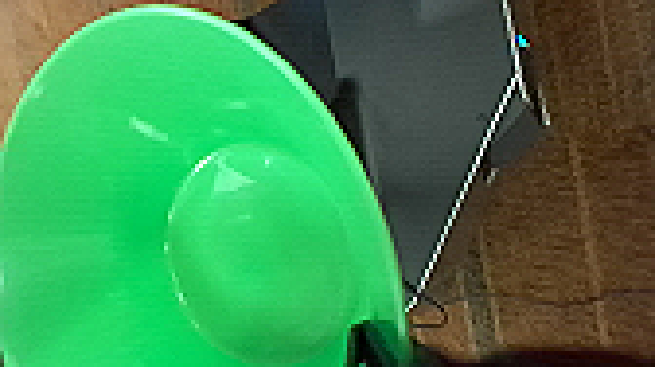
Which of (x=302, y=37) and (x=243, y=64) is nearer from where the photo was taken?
(x=243, y=64)

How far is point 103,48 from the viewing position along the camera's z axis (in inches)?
5.38

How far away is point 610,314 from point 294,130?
0.78 m

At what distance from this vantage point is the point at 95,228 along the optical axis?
0.577 ft

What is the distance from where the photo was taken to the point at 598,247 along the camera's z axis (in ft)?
2.08

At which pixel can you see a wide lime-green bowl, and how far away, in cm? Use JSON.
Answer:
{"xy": [196, 204], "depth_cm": 18.0}

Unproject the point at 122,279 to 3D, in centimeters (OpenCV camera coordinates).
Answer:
(-10.2, 4.8, 17.7)

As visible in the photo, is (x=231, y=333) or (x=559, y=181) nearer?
(x=231, y=333)

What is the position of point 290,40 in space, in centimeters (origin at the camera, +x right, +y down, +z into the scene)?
(-6.2, -24.3, 60.0)

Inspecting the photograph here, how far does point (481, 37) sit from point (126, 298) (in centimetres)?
43.3

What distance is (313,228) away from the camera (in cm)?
15.3

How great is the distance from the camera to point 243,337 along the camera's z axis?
16.8cm

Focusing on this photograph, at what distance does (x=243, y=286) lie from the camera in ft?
0.56

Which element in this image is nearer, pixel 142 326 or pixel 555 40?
pixel 142 326

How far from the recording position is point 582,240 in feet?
2.12

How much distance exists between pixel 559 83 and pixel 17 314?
0.75m

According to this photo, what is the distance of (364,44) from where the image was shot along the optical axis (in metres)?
0.49

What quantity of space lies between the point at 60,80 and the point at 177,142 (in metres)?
0.05
